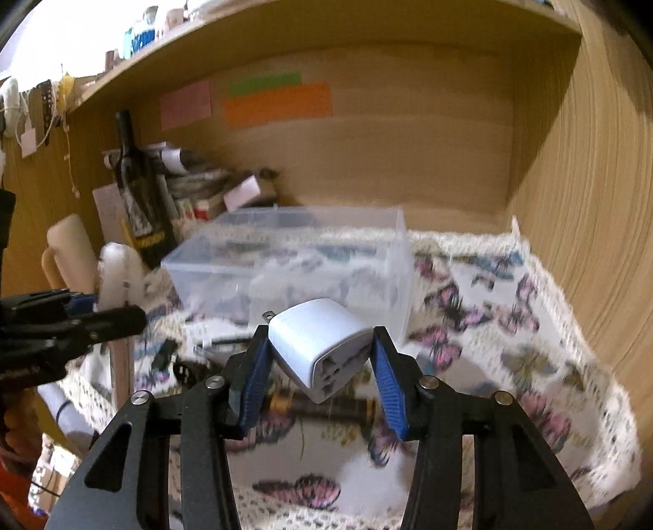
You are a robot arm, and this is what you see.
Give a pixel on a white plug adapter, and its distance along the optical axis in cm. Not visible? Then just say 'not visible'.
(322, 344), 9.6 cm
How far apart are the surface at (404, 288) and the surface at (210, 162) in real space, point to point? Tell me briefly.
I'd say 46.3 cm.
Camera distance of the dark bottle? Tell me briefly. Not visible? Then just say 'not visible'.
Roughly 32.2 cm.
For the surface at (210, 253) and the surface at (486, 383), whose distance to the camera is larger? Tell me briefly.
Farther: the surface at (210, 253)
